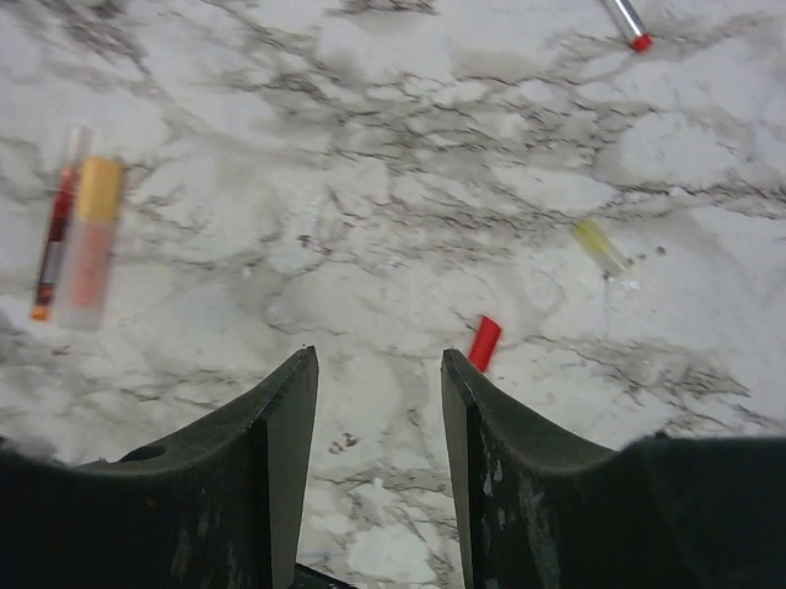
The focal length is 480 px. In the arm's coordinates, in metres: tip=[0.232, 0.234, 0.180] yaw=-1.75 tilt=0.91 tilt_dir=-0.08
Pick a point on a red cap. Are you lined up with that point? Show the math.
Red cap: at (489, 331)
Where the gripper would land, going straight down: (422, 337)
Error right in the picture ≈ 0.042 m
Error up in the picture ≈ 0.003 m
Picture right, in the arm's axes = (cos(yaw), sin(yaw)) = (cos(-1.75), sin(-1.75)) = (-0.178, -0.984)
Picture up, in the arm's axes = (-sin(yaw), cos(yaw)) = (0.984, -0.178)
Move = error right · picture right + error up · picture up = 0.042 · (-0.178, -0.984) + 0.003 · (0.984, -0.178) = (-0.005, -0.042) m
Target = tip + move = (0.232, 0.234) + (-0.005, -0.042) = (0.227, 0.192) m
Distance to move = √((-0.005)² + (-0.042)²) = 0.042 m
Lined up (within 0.02 m)? 0.042 ≥ 0.02, so no
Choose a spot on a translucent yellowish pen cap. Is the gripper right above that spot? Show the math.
Translucent yellowish pen cap: at (587, 232)
Where the gripper would land, going straight down: (422, 337)
Error right in the picture ≈ 0.104 m
Error up in the picture ≈ 0.064 m
Picture right, in the arm's axes = (cos(yaw), sin(yaw)) = (cos(-1.75), sin(-1.75)) = (-0.178, -0.984)
Picture up, in the arm's axes = (-sin(yaw), cos(yaw)) = (0.984, -0.178)
Move = error right · picture right + error up · picture up = 0.104 · (-0.178, -0.984) + 0.064 · (0.984, -0.178) = (0.044, -0.114) m
Target = tip + move = (0.232, 0.234) + (0.044, -0.114) = (0.276, 0.120) m
Distance to move = √(0.044² + (-0.114)²) = 0.122 m
Lined up (within 0.02 m)? 0.122 ≥ 0.02, so no
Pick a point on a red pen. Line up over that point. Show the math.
Red pen: at (77, 144)
Where the gripper would land, going straight down: (422, 337)
Error right in the picture ≈ -0.243 m
Error up in the picture ≈ 0.141 m
Picture right, in the arm's axes = (cos(yaw), sin(yaw)) = (cos(-1.75), sin(-1.75)) = (-0.178, -0.984)
Picture up, in the arm's axes = (-sin(yaw), cos(yaw)) = (0.984, -0.178)
Move = error right · picture right + error up · picture up = -0.243 · (-0.178, -0.984) + 0.141 · (0.984, -0.178) = (0.182, 0.214) m
Target = tip + move = (0.232, 0.234) + (0.182, 0.214) = (0.414, 0.448) m
Distance to move = √(0.182² + 0.214²) = 0.281 m
Lined up before the move (within 0.02 m)? 0.281 ≥ 0.02, so no
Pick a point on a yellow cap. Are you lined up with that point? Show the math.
Yellow cap: at (102, 174)
Where the gripper would land, going straight down: (422, 337)
Error right in the picture ≈ -0.211 m
Error up in the picture ≈ 0.112 m
Picture right, in the arm's axes = (cos(yaw), sin(yaw)) = (cos(-1.75), sin(-1.75)) = (-0.178, -0.984)
Picture up, in the arm's axes = (-sin(yaw), cos(yaw)) = (0.984, -0.178)
Move = error right · picture right + error up · picture up = -0.211 · (-0.178, -0.984) + 0.112 · (0.984, -0.178) = (0.148, 0.188) m
Target = tip + move = (0.232, 0.234) + (0.148, 0.188) = (0.380, 0.422) m
Distance to move = √(0.148² + 0.188²) = 0.239 m
Lined up (within 0.02 m)? 0.239 ≥ 0.02, so no
